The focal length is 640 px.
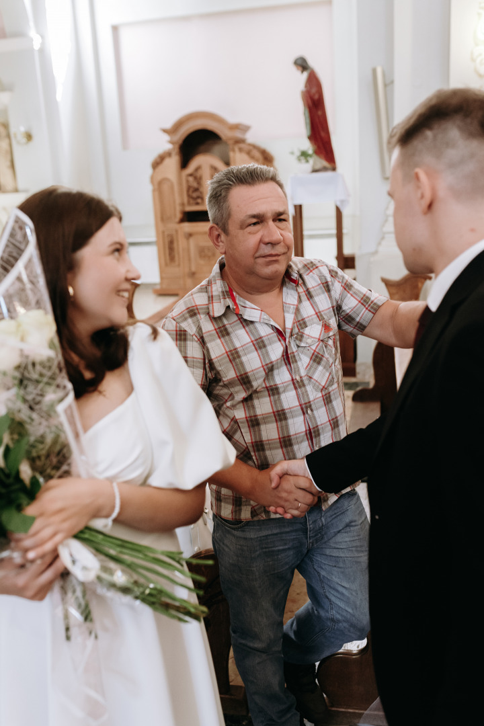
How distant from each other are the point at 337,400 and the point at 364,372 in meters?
4.85

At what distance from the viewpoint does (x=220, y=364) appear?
6.72ft

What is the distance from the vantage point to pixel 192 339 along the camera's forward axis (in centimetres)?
203

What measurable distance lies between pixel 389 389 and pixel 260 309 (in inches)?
106

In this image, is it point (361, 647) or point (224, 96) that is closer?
point (361, 647)

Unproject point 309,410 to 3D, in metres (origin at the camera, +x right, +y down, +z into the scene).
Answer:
(0.22, 0.16, 2.10)

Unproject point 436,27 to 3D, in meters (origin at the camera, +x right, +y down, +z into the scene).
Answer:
(1.92, -3.30, 6.30)

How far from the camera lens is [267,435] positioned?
2082 mm

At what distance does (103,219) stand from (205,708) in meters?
1.18

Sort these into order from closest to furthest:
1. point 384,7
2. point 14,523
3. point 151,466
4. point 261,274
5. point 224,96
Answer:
point 14,523 < point 151,466 < point 261,274 < point 384,7 < point 224,96

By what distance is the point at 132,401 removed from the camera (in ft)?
4.51

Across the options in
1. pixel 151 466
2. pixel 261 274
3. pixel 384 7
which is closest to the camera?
pixel 151 466

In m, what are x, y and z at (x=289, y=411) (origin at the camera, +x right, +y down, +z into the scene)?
(0.15, 0.16, 2.08)

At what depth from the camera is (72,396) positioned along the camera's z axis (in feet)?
3.93

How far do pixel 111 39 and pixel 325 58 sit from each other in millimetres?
3961

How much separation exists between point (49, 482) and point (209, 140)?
10.5 metres

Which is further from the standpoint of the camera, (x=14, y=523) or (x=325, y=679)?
(x=325, y=679)

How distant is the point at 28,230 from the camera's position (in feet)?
3.78

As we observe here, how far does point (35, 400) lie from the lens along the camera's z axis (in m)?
1.16

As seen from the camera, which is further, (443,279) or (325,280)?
(325,280)

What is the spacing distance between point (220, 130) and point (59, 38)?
3.50 m

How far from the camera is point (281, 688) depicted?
207cm

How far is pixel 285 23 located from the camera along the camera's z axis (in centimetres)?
1073
